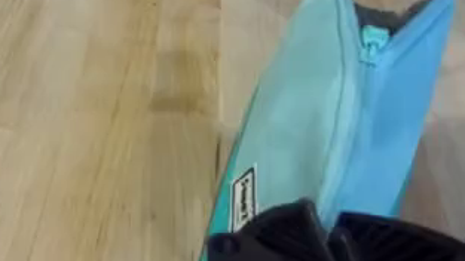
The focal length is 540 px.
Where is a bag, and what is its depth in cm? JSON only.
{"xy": [333, 119], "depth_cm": 22.1}
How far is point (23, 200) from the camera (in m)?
0.29
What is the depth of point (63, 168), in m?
0.31
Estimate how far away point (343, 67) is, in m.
0.23
